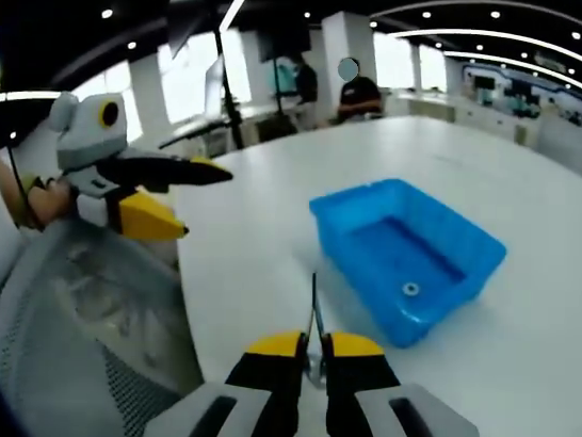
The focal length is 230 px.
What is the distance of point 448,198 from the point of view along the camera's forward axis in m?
0.294

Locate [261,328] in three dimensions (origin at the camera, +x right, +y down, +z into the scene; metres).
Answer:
(-0.027, 0.096, 0.179)

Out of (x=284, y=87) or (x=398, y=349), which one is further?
(x=284, y=87)

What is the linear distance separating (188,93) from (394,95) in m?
3.369

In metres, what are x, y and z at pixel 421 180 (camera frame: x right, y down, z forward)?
(0.236, -0.070, 0.357)

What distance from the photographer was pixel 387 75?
12.583ft

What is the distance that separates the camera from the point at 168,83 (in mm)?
2988

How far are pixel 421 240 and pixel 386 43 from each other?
5.360 meters

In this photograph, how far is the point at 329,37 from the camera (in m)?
2.961

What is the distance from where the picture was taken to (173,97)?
3.142 metres

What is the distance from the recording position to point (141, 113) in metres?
3.024

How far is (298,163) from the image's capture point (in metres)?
0.511

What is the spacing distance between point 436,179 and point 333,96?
4.110 metres

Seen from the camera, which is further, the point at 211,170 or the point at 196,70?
the point at 196,70

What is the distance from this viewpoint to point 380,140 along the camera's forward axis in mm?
607

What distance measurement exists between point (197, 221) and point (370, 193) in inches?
10.86

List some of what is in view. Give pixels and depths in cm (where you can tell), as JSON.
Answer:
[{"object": "tweezers", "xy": [313, 317]}, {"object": "blue container", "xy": [437, 229], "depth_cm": 20.3}]

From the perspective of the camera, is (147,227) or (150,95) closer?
(147,227)
